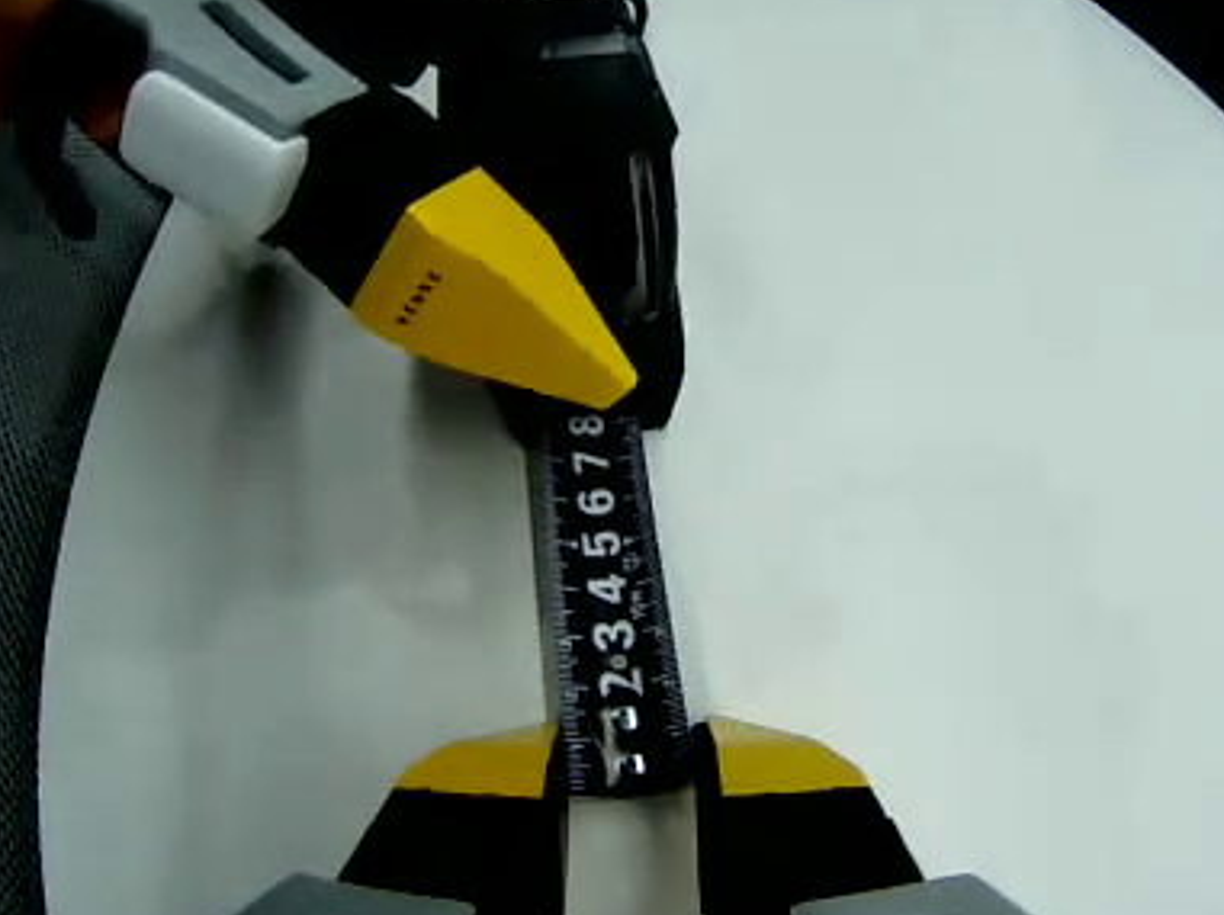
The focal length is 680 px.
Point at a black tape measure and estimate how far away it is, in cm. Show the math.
Location: (618, 685)
Endpoints: (543, 612), (667, 592)
Apparent size = √((667 − 543)² + (612 − 592)²) = 126 px
Actual size ≈ 2.4 cm
Distance from the camera = focal length × actual size ÷ apparent size = 680 × 2.4 ÷ 126 = 13.0 cm
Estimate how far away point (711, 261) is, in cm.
19.3
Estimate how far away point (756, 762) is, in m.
0.088
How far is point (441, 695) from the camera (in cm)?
13.1
